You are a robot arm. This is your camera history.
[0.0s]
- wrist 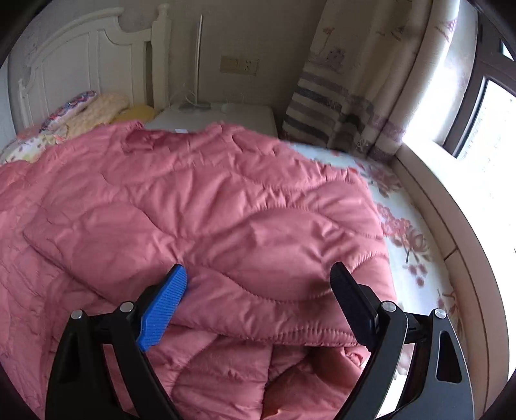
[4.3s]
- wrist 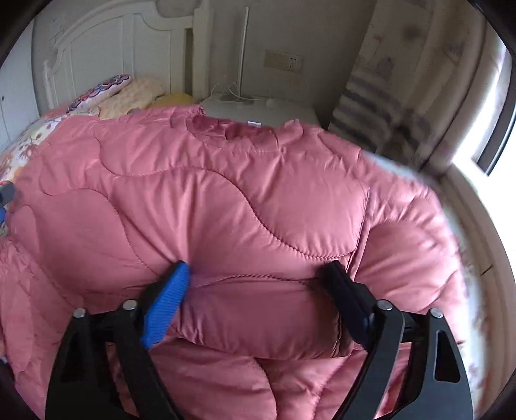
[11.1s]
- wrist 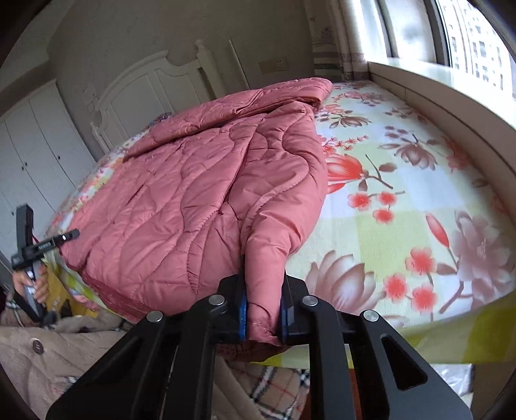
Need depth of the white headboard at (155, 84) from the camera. Approximately 115.0 centimeters
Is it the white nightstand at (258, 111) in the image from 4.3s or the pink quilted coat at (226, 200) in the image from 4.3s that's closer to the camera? The pink quilted coat
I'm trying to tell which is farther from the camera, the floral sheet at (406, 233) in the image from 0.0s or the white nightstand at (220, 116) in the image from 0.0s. The white nightstand
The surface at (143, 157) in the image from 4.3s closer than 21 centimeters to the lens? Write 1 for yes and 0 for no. 1
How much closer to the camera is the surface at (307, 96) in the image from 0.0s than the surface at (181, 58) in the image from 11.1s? 38.7 centimeters
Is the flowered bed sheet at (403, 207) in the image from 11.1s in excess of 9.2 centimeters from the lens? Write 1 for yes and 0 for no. 1
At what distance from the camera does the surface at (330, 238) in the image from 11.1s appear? Approximately 14.0 centimeters
